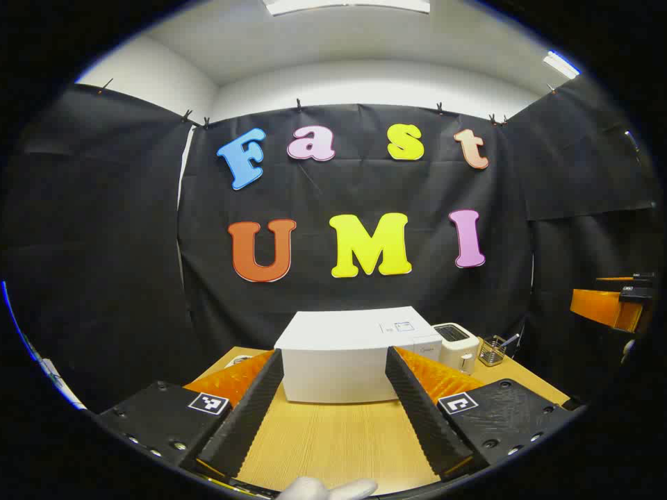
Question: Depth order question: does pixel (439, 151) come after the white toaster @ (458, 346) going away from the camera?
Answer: Yes

